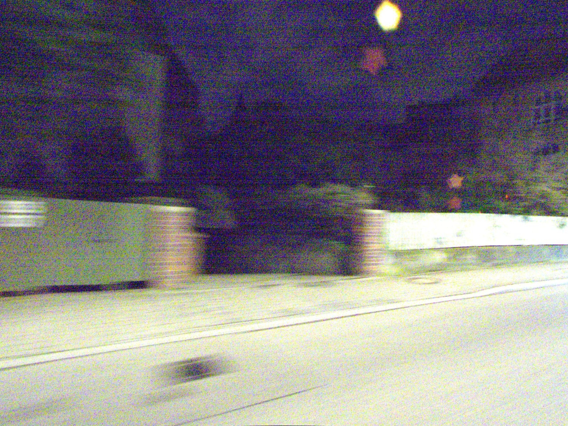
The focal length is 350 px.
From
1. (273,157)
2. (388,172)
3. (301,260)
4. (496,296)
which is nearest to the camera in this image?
(496,296)

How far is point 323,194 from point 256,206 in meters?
5.43

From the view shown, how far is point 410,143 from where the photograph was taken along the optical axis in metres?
37.4

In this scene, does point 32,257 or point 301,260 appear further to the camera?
point 301,260

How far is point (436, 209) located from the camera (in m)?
12.0

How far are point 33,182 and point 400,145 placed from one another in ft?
119

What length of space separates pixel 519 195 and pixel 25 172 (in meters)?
22.8

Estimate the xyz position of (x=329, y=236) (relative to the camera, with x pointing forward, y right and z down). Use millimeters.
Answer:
(10474, 1372, 682)

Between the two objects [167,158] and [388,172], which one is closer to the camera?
[167,158]

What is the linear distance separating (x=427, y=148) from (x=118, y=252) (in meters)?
36.2

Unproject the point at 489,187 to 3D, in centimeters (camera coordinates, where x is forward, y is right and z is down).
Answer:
(1121, 663, -78)

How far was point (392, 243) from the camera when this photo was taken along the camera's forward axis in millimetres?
8988

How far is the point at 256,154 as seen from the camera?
53.0 feet

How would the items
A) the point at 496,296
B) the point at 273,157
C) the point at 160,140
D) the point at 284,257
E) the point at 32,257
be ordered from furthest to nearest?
the point at 160,140, the point at 273,157, the point at 284,257, the point at 496,296, the point at 32,257

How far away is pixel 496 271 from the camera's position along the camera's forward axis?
929 centimetres

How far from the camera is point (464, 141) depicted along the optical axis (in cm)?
2658

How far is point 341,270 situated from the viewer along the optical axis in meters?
9.79

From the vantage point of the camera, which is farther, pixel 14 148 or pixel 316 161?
pixel 14 148

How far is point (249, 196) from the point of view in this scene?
15.9 meters

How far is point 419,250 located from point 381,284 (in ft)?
7.46

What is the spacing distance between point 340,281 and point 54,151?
646 inches

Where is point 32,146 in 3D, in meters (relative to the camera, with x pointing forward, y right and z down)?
(17.00, -12.17, -3.10)

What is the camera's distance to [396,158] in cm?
4144
